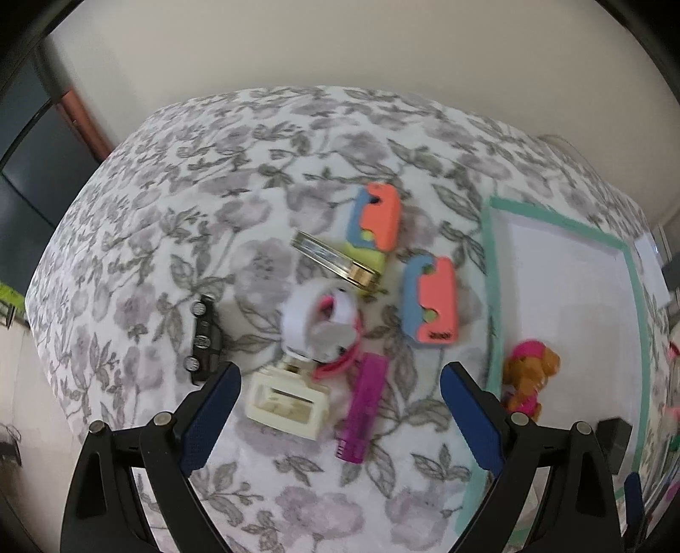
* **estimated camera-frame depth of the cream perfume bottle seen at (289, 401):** 17.9 cm
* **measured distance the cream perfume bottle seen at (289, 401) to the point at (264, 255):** 13.2 cm
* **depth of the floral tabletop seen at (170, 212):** 27.7 cm
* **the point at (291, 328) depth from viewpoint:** 15.1 cm
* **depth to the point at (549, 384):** 15.8 cm
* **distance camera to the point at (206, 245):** 24.8 cm
